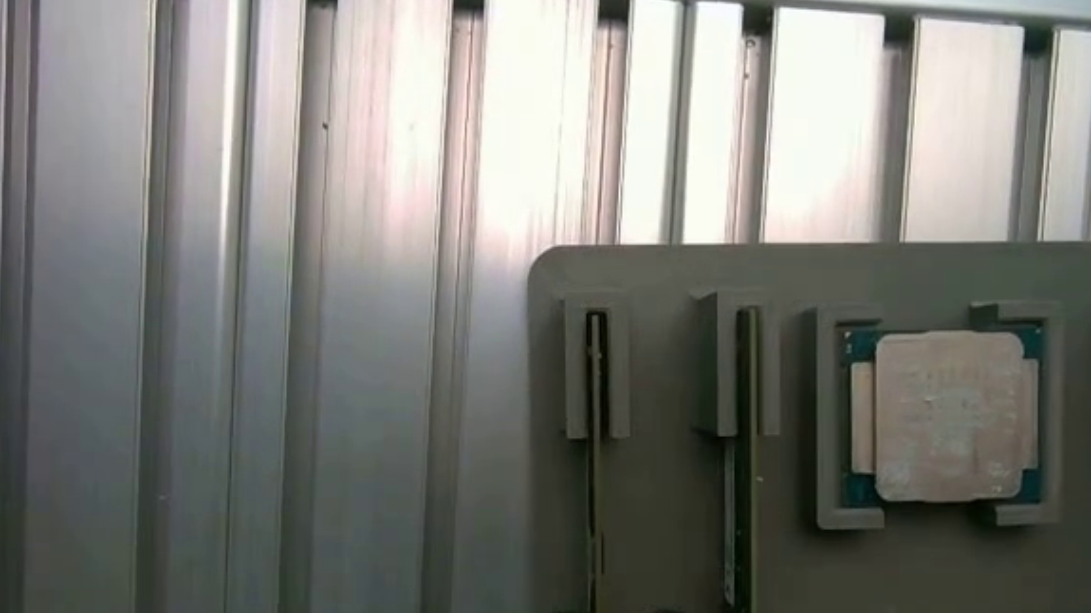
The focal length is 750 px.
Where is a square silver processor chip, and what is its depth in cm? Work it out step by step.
Location: (955, 418)
Endpoints: (954, 331), (954, 501)
Apparent size = 501 − 331 = 170 px
Real size ≈ 4.4 cm
Distance from the camera = focal length × real size ÷ apparent size = 750 × 4.4 ÷ 170 = 19.4 cm
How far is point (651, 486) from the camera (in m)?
0.200
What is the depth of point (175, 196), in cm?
20.3
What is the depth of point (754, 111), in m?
0.208
